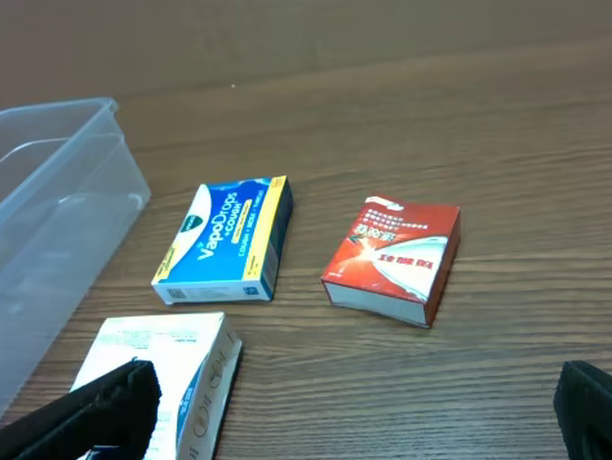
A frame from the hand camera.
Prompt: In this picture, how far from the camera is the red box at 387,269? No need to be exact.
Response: 27 cm

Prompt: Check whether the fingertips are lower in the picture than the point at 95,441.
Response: no

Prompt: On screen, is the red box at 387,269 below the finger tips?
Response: no

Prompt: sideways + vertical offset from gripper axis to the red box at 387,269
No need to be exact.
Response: 2 cm right and 6 cm down

